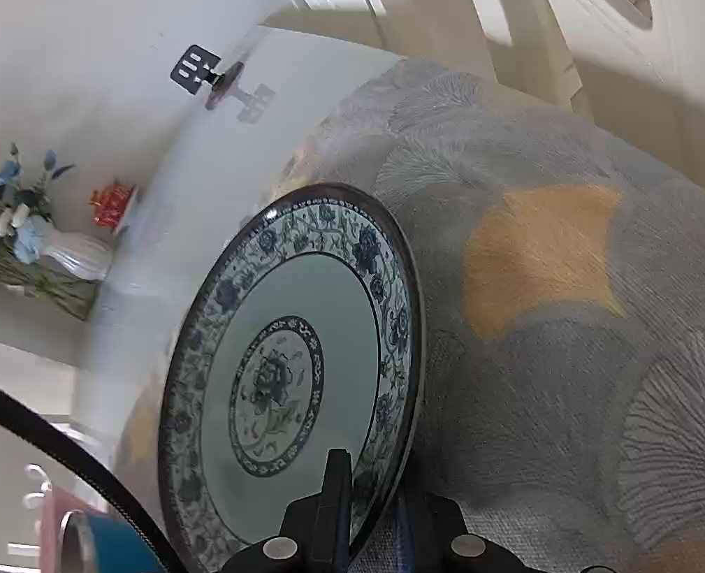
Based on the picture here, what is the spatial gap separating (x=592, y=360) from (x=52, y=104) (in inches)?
37.51

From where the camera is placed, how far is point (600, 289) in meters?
0.111

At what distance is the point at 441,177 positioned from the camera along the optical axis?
6.85 inches

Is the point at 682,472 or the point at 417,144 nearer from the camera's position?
the point at 682,472

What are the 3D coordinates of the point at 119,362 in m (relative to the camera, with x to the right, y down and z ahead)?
(-0.291, 0.085, 0.476)

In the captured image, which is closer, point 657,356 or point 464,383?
point 657,356

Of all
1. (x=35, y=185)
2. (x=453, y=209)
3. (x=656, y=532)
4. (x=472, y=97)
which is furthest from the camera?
(x=35, y=185)

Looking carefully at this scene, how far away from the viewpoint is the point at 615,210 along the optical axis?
0.117 metres

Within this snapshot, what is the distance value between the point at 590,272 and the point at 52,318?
42.47 inches

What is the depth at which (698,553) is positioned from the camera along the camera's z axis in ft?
0.206

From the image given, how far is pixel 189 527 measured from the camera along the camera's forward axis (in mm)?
170

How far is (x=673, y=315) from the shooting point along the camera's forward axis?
93 mm

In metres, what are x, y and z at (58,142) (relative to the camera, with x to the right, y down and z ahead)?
(-0.597, -0.323, 0.704)

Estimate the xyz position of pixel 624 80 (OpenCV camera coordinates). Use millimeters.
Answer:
(115, -95, 145)

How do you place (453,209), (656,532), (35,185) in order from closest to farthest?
(656,532) → (453,209) → (35,185)

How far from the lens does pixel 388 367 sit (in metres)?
0.132

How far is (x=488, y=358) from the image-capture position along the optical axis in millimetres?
128

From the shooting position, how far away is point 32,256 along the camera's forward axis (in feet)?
2.362

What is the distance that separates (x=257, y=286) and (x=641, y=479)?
0.181m

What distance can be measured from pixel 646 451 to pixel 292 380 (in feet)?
0.429

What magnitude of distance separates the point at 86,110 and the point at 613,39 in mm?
890

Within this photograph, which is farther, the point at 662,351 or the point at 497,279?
the point at 497,279
